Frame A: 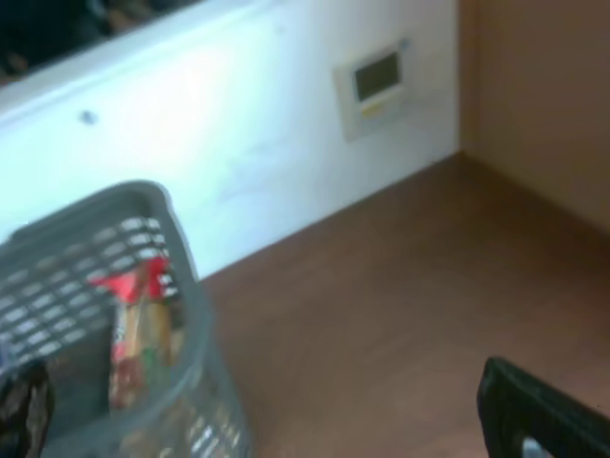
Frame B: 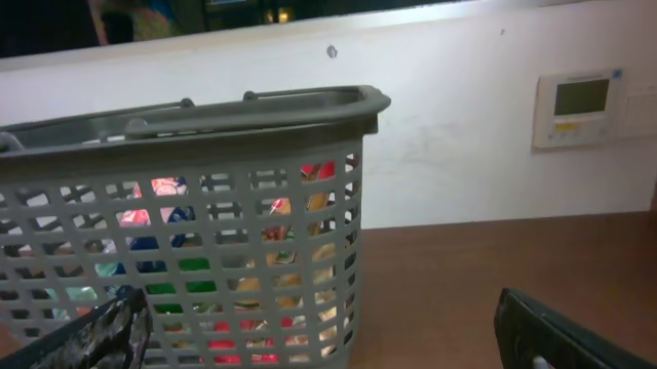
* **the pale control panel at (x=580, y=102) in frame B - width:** 5.6 in
